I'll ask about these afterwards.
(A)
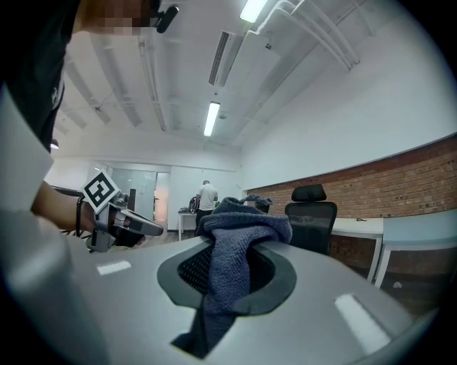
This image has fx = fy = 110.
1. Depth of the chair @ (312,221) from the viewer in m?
Approximately 0.81 metres.
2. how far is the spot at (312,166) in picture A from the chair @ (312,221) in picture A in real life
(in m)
Estimated: 1.04 metres.
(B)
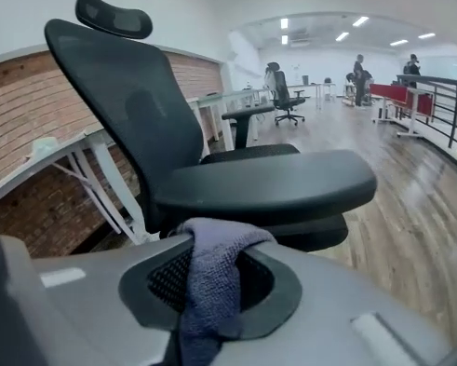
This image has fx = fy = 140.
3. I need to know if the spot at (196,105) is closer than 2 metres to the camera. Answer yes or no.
Yes.
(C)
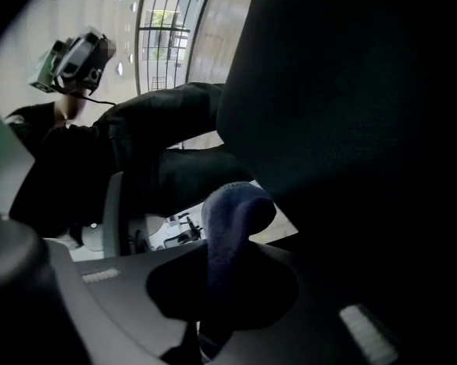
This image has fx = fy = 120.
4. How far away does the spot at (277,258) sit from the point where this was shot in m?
0.06 metres or so.
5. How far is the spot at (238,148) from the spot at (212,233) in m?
roughly 0.11 metres
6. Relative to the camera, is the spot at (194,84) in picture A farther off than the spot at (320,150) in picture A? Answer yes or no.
Yes.
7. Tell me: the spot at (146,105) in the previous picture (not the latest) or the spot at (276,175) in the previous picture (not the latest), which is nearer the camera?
The spot at (276,175) in the previous picture (not the latest) is in front.
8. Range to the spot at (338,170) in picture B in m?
The depth is 0.12 metres.
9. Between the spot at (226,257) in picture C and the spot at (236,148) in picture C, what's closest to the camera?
That's the spot at (226,257) in picture C.
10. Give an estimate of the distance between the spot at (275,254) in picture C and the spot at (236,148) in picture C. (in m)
0.13 metres or so.
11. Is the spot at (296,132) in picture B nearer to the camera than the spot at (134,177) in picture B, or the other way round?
The spot at (134,177) in picture B, it seems.
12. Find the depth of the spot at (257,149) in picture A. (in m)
Looks like 2.99 metres.
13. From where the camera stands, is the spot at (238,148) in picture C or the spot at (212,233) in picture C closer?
the spot at (212,233) in picture C
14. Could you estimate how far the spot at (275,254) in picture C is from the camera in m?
That's 0.07 metres.
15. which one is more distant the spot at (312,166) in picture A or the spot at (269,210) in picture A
The spot at (269,210) in picture A sits farther back.
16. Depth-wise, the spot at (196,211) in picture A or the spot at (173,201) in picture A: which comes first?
The spot at (196,211) in picture A, by the look of it.
